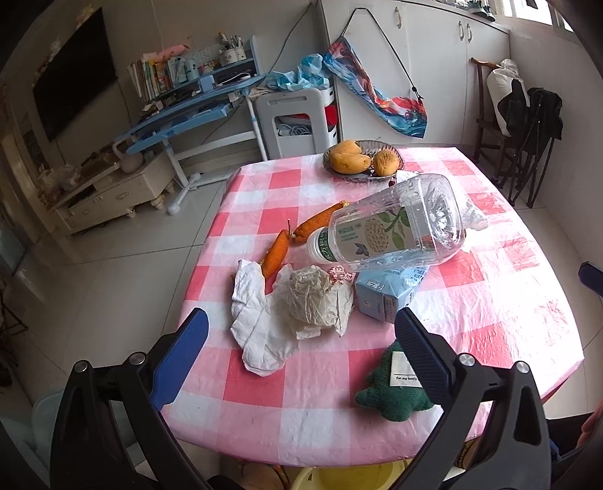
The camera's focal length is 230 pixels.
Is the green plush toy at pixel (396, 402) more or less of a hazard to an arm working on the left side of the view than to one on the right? less
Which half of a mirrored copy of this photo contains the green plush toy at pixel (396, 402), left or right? left
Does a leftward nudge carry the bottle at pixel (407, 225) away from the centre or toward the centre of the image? toward the centre
